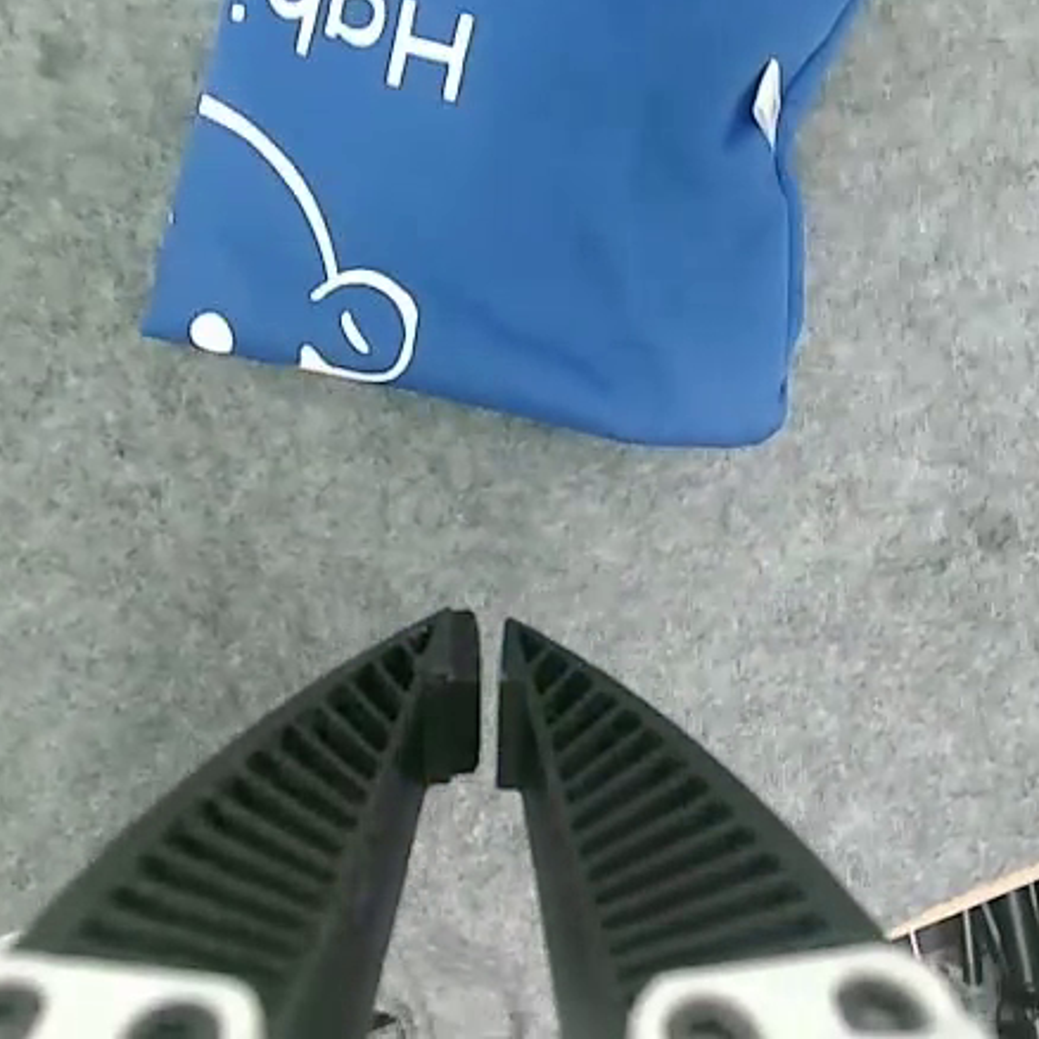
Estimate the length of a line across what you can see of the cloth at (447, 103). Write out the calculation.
Physical span ≈ 13.7 cm
Opposite edges: (214, 54), (794, 178)
Span in pixels = √((794 − 214)² + (178 − 54)²) = 593 px
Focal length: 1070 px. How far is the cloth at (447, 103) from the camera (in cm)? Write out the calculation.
Depth = focal length × physical span / span in pixels = 1070 × 13.7 / 593 = 24.7 cm
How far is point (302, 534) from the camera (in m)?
0.269
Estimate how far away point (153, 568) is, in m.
0.263
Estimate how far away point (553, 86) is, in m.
0.249
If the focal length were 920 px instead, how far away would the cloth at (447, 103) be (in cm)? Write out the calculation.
Depth = focal length × physical span / span in pixels = 920 × 13.7 / 593 = 21.3 cm
